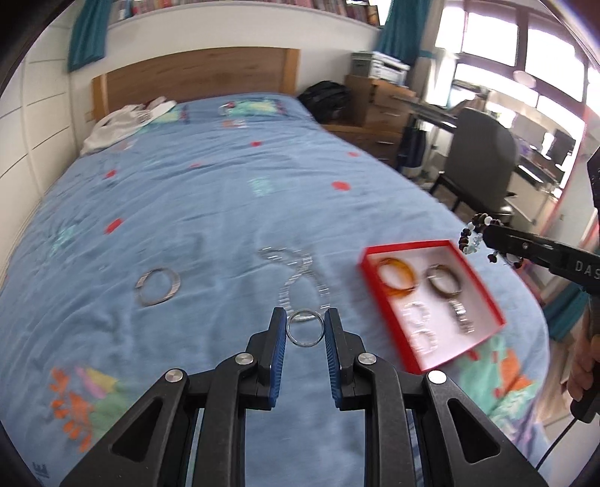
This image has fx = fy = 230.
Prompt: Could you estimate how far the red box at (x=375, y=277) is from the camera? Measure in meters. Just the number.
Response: 0.319

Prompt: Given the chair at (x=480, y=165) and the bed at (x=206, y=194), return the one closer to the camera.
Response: bed

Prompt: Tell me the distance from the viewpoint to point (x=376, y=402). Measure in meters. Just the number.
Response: 0.053

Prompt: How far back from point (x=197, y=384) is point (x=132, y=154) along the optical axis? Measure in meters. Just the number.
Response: 0.586

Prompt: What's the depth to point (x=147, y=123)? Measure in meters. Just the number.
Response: 0.869

